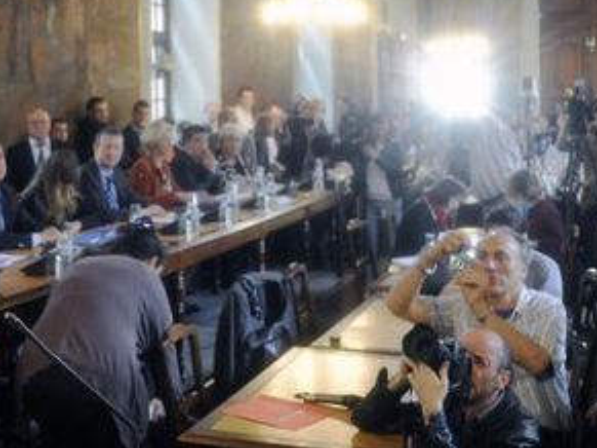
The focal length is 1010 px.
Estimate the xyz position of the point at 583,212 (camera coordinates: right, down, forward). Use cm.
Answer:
(222, -9, 806)

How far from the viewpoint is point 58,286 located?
13.2 feet

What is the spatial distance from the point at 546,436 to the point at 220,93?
9392 mm

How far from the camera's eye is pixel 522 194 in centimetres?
650

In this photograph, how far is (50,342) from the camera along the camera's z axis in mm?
3803

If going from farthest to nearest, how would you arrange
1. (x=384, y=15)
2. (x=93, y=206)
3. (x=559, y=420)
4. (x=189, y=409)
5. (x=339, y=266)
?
(x=384, y=15) > (x=339, y=266) > (x=93, y=206) > (x=189, y=409) > (x=559, y=420)

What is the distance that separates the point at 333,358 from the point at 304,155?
7.98 meters

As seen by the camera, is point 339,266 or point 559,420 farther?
point 339,266

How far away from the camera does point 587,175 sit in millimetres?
8139

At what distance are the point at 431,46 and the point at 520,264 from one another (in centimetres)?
1853

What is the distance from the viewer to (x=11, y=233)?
686 cm

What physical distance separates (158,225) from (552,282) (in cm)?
354

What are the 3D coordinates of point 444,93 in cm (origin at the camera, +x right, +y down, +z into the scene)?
(311, -280, 2179)

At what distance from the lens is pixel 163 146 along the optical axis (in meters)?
8.68

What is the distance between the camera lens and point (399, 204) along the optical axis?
10999mm

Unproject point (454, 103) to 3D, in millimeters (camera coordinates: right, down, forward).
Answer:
(3221, -2492, 21104)

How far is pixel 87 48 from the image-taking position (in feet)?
31.3

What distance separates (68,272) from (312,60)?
1223 centimetres

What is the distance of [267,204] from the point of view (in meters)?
8.83

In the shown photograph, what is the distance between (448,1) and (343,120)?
788 cm

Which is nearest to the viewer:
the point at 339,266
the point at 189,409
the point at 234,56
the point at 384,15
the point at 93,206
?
the point at 189,409

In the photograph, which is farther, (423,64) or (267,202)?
(423,64)

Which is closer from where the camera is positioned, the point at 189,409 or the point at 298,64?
the point at 189,409
